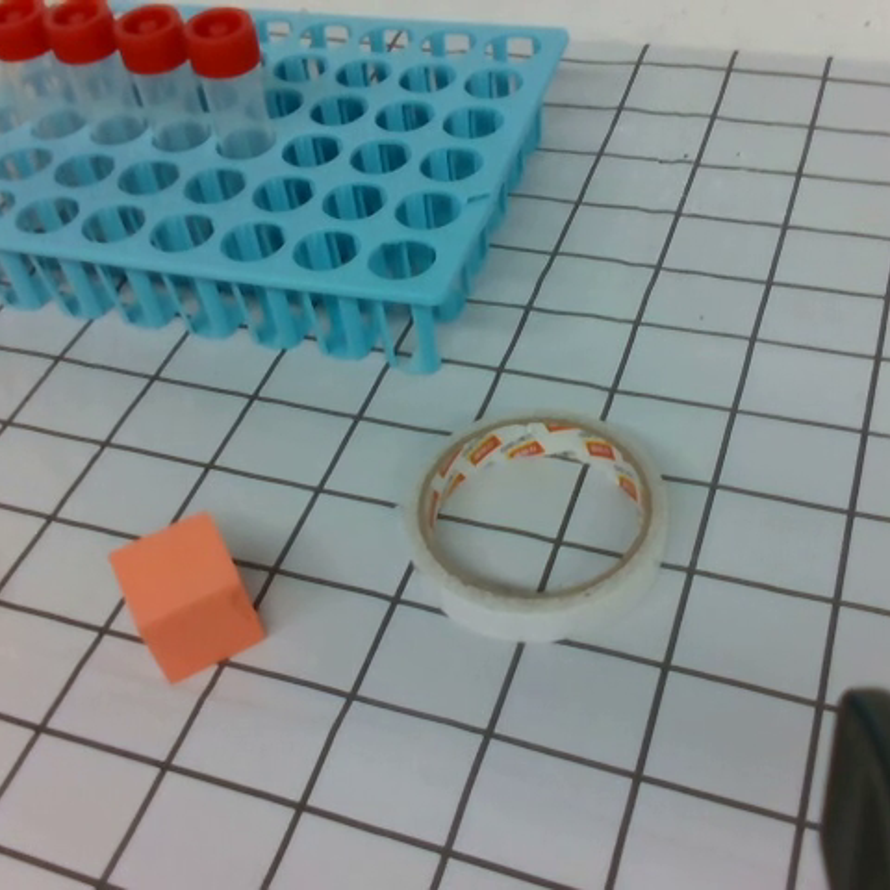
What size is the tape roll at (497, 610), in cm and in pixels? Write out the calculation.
Physical size ≈ 9.2 cm
Edges: (406, 528), (666, 528)
Size in the image = 666 − 406 = 260 px
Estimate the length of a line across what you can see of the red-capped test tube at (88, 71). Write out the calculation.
Physical size ≈ 2.5 cm
Edges: (67, 78), (120, 63)
Size in the image = √((120 − 67)² + (78 − 63)²) = 55 px
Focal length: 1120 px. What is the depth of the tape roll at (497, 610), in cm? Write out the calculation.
Depth = focal length × physical size / size in the image = 1120 × 9.2 / 260 = 39.6 cm
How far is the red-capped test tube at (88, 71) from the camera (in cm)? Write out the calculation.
Depth = focal length × physical size / size in the image = 1120 × 2.5 / 55 = 50.9 cm
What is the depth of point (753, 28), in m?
0.61
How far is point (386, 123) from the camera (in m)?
0.53
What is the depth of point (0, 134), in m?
0.54
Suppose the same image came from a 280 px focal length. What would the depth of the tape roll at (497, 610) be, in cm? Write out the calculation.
Depth = focal length × physical size / size in the image = 280 × 9.2 / 260 = 9.9 cm
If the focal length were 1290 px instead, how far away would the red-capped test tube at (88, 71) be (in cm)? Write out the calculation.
Depth = focal length × physical size / size in the image = 1290 × 2.5 / 55 = 58.6 cm
